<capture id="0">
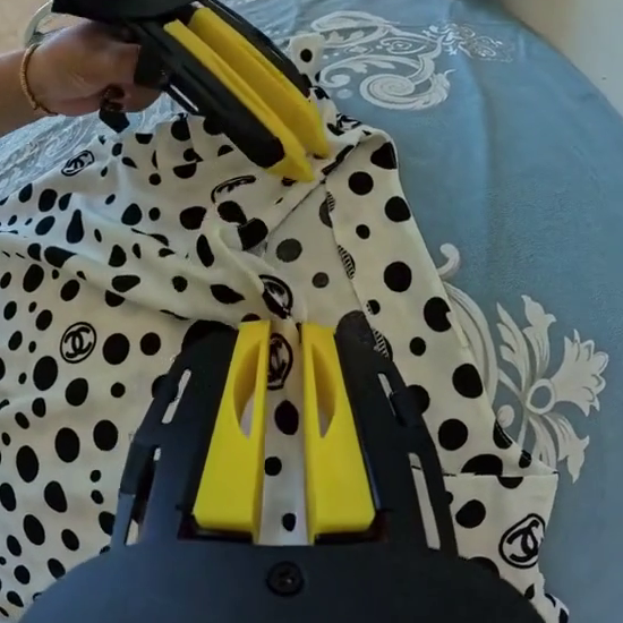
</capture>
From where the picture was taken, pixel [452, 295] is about 8.0 inches away.
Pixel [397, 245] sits 8.4 inches from the camera.
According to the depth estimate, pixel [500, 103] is 10.4 inches from the camera.
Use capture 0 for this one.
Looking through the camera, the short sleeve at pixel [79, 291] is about 8.6 inches away.
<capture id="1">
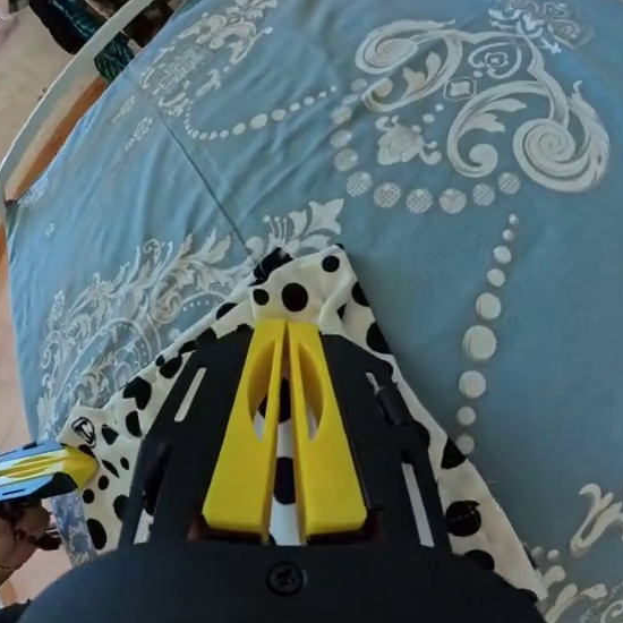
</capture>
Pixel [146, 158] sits 13.3 inches from the camera.
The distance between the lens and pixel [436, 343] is 7.1 inches.
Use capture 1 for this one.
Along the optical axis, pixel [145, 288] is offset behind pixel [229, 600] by 9.6 inches.
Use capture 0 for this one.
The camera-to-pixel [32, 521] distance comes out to 6.1 inches.
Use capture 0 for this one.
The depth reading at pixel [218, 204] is 8.9 inches.
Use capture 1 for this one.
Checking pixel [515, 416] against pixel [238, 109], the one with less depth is pixel [515, 416].
